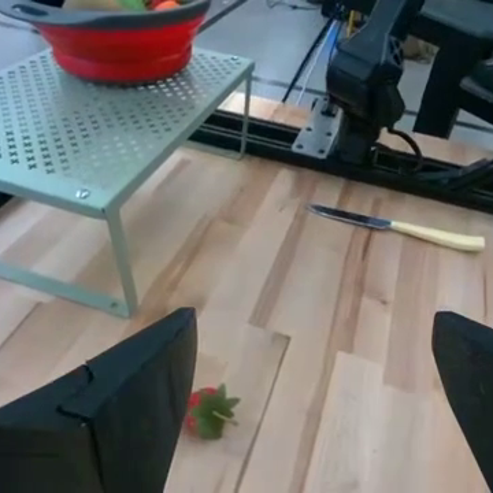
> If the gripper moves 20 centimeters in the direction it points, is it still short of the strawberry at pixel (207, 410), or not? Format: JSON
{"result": false}
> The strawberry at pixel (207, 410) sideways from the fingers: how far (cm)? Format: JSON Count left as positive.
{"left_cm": 6.1}
